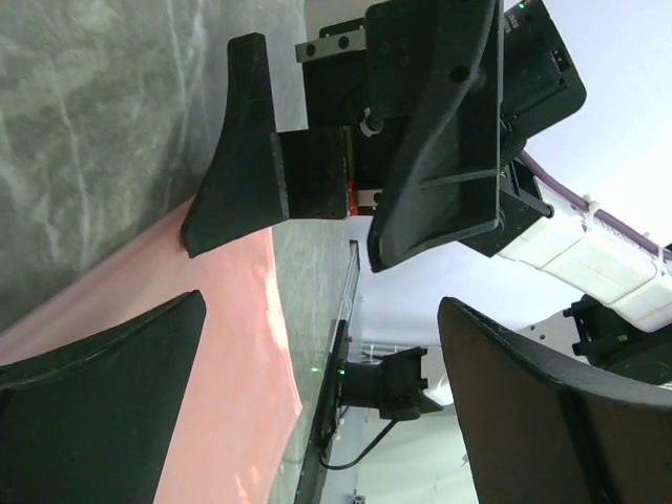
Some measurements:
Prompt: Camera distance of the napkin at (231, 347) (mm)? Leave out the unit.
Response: 269

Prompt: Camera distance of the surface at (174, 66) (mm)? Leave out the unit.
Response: 197

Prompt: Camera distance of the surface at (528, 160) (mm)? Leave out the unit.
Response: 321

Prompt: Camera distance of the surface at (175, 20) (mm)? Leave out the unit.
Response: 197

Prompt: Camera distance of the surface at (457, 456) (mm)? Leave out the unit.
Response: 1342

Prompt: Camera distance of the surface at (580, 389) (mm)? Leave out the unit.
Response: 68

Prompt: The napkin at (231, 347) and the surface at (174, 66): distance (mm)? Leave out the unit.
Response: 168

